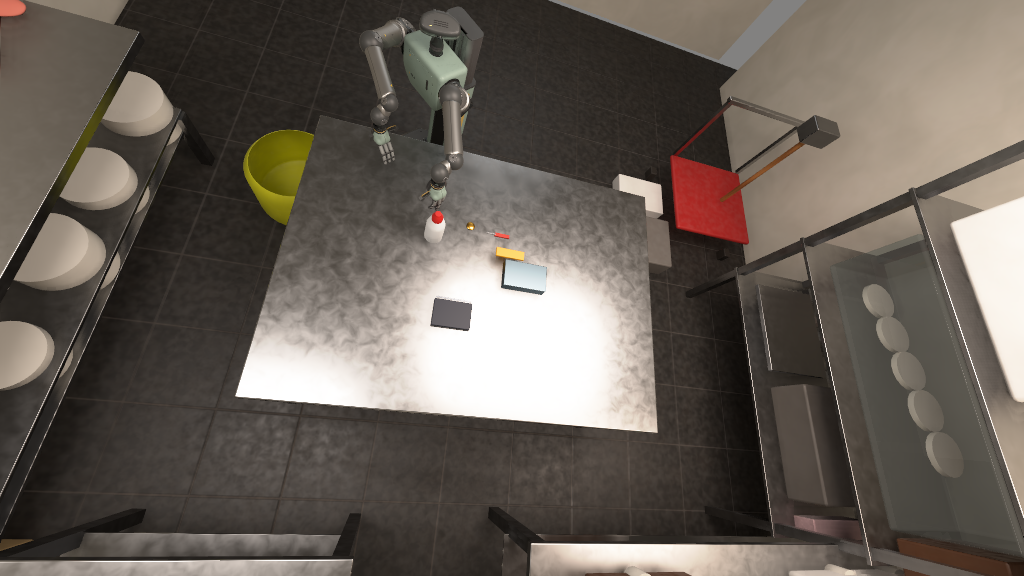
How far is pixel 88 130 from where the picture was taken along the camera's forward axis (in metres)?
1.580

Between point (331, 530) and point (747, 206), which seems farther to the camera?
point (747, 206)

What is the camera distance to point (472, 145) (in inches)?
124.90

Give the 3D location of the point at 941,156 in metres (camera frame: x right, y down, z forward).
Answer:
(2.578, -0.789, 2.369)

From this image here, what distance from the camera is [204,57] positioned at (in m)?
2.753

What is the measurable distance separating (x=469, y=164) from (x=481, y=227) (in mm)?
384

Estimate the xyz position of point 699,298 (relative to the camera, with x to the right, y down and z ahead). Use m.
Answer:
(1.590, 0.089, 3.348)

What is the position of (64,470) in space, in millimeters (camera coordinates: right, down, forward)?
(-2140, 873, 1887)

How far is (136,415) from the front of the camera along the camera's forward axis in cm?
203.0

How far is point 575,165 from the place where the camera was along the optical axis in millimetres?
3419

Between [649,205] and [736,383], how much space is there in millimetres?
1614

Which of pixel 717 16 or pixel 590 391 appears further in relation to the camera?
pixel 717 16

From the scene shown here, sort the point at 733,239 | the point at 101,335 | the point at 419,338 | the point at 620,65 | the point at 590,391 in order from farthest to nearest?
the point at 620,65
the point at 733,239
the point at 101,335
the point at 590,391
the point at 419,338

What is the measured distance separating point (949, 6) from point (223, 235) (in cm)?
471.3

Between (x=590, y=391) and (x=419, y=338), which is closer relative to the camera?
(x=419, y=338)

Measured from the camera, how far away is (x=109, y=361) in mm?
2068

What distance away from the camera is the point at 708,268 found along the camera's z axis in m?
3.485

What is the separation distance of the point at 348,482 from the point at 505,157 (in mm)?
2535

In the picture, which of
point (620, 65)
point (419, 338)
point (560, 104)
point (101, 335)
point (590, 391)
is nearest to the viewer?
point (419, 338)

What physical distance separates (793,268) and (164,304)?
4.330 m

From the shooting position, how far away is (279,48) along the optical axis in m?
2.946

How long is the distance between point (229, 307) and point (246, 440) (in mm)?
763

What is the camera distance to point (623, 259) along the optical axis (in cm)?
227.2
